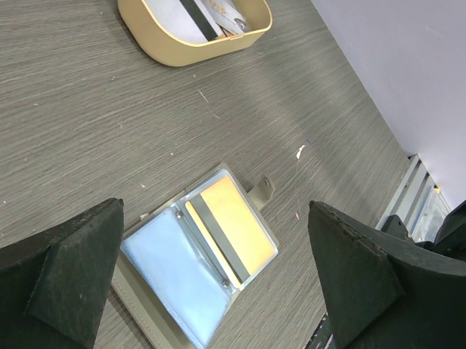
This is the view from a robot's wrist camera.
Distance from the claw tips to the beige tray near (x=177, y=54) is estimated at 209 millimetres.
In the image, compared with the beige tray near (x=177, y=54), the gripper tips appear lower.
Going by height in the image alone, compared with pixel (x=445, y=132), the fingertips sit lower.
